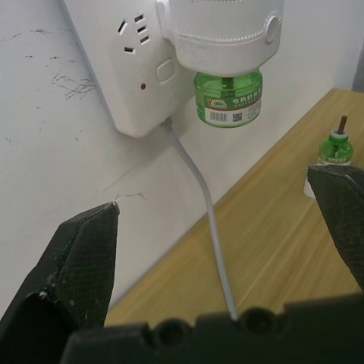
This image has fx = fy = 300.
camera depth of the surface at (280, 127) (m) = 0.476
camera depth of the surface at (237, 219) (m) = 0.359
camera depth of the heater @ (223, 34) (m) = 0.147
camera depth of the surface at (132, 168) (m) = 0.258
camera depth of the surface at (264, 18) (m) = 0.146
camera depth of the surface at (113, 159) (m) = 0.240
